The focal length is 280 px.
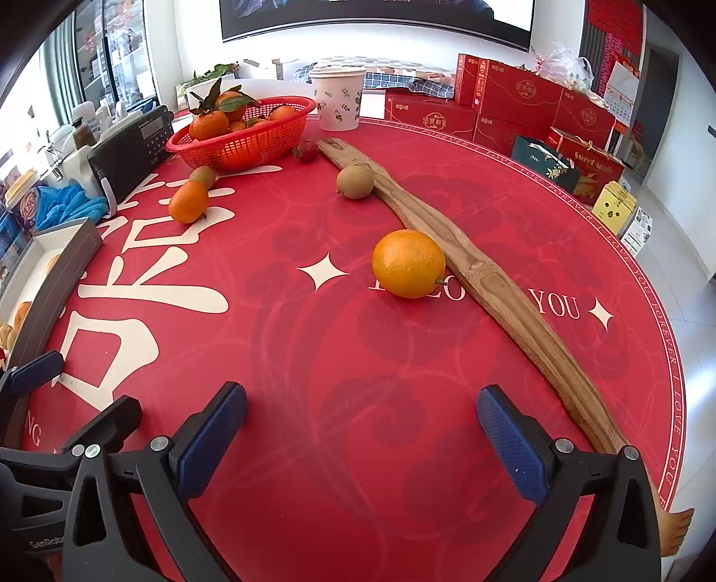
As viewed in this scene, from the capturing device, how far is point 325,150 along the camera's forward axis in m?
0.245

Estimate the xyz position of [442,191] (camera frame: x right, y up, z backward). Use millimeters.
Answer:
(69, 97, -213)

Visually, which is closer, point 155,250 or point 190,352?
point 190,352

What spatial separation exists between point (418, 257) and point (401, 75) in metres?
1.457

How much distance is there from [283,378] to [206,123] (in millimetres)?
258

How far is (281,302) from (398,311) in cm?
6.2

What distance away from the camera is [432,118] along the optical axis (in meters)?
1.021

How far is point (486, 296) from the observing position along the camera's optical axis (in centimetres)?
13.7

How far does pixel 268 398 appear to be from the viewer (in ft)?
0.371

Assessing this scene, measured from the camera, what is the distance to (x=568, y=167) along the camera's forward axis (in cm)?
76.5

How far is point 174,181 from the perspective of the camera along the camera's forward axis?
0.803ft

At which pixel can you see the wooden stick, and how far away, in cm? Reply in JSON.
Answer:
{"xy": [483, 278], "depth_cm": 14.4}

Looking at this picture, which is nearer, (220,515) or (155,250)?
(220,515)

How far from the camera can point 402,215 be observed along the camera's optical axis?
179 mm

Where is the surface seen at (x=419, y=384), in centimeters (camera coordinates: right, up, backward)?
(2.6, -3.5, -11.8)

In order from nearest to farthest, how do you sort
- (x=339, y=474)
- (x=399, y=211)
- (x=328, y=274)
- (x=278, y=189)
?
(x=339, y=474)
(x=328, y=274)
(x=399, y=211)
(x=278, y=189)

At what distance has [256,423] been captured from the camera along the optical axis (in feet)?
0.348

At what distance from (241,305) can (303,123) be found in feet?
0.683
